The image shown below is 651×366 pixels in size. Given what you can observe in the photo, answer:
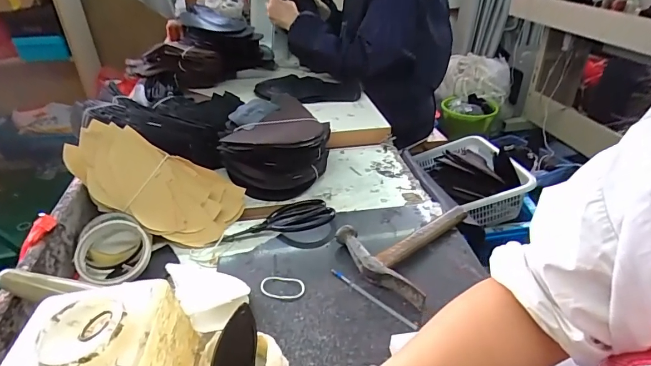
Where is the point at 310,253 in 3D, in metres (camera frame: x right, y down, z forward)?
(-0.021, 0.097, 0.548)

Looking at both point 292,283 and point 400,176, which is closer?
point 292,283

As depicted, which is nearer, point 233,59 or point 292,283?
point 292,283

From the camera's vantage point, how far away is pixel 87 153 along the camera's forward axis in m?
0.59

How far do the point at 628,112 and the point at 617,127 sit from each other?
0.326ft

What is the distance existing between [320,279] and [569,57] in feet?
6.61

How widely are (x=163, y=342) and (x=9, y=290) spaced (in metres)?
0.20

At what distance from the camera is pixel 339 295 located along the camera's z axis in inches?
19.08

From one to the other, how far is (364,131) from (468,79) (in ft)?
4.83

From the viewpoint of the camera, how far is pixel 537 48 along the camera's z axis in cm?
203.1

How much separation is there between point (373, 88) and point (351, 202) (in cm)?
50.7

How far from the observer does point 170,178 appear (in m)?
0.60

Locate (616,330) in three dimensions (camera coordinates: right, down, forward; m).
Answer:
(0.197, 0.099, 0.269)

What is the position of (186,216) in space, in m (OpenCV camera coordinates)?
(-0.206, 0.050, 0.590)

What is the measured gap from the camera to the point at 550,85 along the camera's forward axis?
2065 mm

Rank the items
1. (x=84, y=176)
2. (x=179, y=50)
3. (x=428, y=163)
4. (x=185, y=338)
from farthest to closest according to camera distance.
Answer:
(x=428, y=163), (x=179, y=50), (x=84, y=176), (x=185, y=338)

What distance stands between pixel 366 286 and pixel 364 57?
2.291 ft

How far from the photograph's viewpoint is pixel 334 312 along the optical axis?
0.46 metres

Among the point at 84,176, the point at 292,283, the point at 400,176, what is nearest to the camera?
the point at 292,283

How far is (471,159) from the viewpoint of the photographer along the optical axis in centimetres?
113.7

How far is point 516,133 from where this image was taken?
2.12m

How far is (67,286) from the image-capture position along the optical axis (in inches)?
16.48

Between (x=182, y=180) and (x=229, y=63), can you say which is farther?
(x=229, y=63)
